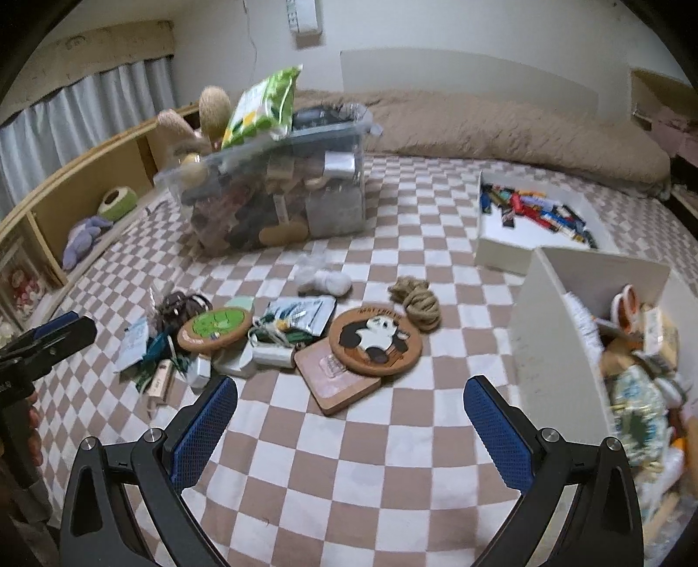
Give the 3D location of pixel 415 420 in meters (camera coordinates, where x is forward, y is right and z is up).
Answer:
(0.218, 0.057, -0.107)

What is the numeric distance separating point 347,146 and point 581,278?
1.200ft

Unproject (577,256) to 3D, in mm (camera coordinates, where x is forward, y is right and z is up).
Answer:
(195, 224, 44)

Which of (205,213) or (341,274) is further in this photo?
(205,213)

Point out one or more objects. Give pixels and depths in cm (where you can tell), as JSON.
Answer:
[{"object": "tall white container", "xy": [549, 349], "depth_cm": 16.9}, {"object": "panda coaster", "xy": [374, 339], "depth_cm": 26.9}, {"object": "rope coil", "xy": [415, 302]}, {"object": "checkered bedspread", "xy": [350, 457], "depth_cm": 20.0}, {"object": "brown board", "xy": [339, 384], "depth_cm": 24.1}, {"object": "green coaster", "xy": [215, 329], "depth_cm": 27.9}]

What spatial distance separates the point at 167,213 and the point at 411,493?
2.838 ft

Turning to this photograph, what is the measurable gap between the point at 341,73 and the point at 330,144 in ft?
2.724

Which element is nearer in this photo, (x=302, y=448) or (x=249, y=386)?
(x=302, y=448)

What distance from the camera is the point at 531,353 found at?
20.4cm

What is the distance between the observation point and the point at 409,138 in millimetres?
703

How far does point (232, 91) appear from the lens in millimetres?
856

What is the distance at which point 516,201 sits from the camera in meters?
0.456

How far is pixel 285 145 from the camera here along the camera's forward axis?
333 mm

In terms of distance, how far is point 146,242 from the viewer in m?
0.537

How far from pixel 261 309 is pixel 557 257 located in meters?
0.355

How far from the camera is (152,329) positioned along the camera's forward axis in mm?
302

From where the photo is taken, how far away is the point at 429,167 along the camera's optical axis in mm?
650

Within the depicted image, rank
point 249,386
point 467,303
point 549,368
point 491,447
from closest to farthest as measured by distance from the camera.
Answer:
point 491,447, point 549,368, point 249,386, point 467,303
